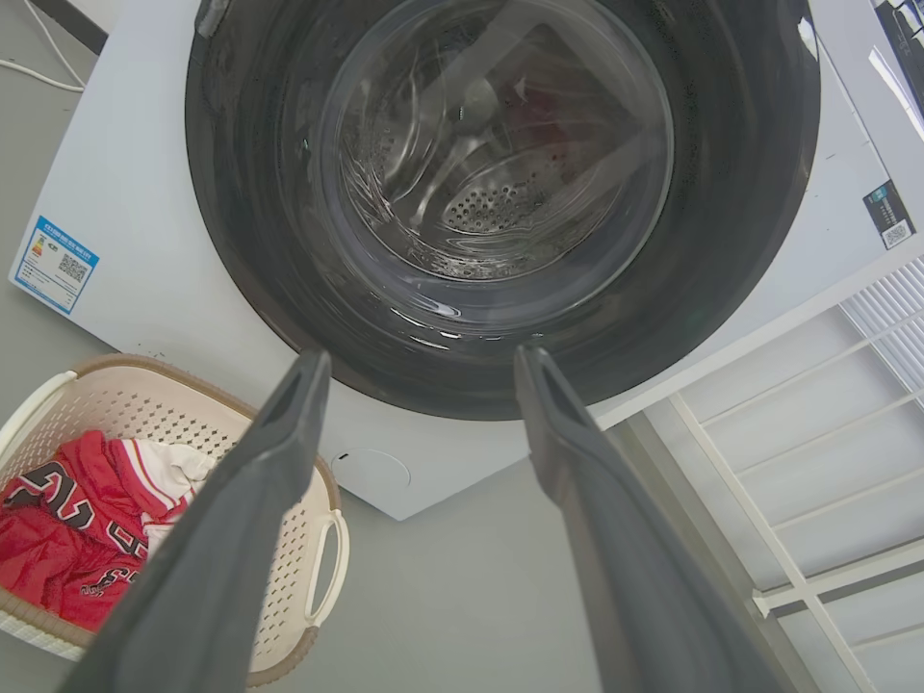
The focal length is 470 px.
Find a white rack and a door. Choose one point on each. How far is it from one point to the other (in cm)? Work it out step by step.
White rack: pixel (880, 404), depth ≈ 149.9 cm
Door: pixel (252, 192), depth ≈ 41.2 cm
Gap in the image plane ≈ 167.8 cm
Depth gap = 149.9 - 41.2 = 108.7 cm
Distance = √(gap in the image plane² + depth gap²) = √(167.8² + 108.7²) = 199.9 cm
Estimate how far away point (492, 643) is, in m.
0.766
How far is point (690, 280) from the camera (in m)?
0.419
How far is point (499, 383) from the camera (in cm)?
50.9
